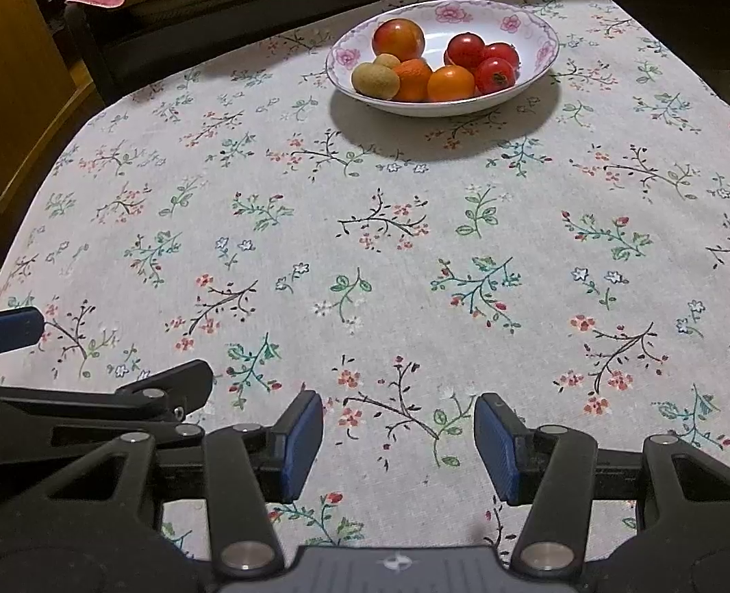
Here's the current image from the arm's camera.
quick check: the spot at pixel (386,1) or the spot at pixel (487,575) closer to cam? The spot at pixel (487,575).
Along the viewing direction, how far away is the spot at pixel (238,347)? Round it. Write numbers in words. Twenty-seven centimetres.
In the actual world, the spot at pixel (574,500) is how far from the spot at pixel (244,514)? Round it. Write numbers in words. Five centimetres.
If I'm looking through this camera, how far away is the spot at pixel (342,263)? Round it. Write numbers in words. Twenty-nine centimetres.
Could you estimate how far the spot at pixel (574,500) is from the camera? Round it. Write numbers in words. Seven centimetres.
